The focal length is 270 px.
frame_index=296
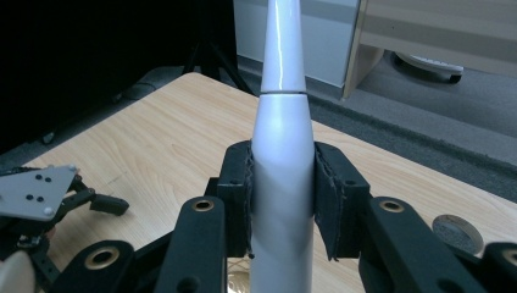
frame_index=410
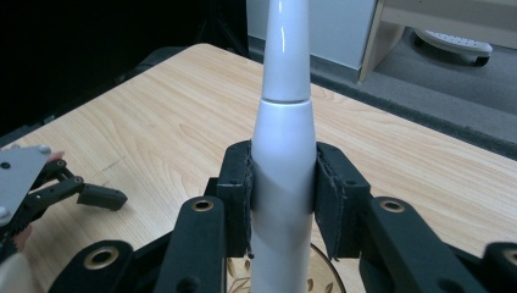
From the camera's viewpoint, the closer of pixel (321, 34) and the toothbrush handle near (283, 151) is the toothbrush handle near (283, 151).
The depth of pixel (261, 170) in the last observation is 9.0 centimeters.
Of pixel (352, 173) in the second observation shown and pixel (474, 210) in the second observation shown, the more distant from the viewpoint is pixel (474, 210) in the second observation shown.
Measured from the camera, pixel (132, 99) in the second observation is 39.8 centimeters away.
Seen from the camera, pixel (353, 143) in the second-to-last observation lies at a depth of 40.9 centimeters.
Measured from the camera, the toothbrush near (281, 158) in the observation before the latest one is 8.9 centimeters away.
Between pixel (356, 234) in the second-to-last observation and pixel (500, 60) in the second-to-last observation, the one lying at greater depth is pixel (500, 60) in the second-to-last observation.
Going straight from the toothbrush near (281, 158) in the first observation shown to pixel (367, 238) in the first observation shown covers 3.5 centimeters.
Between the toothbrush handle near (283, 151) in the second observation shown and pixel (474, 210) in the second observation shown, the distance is 26.4 centimeters.
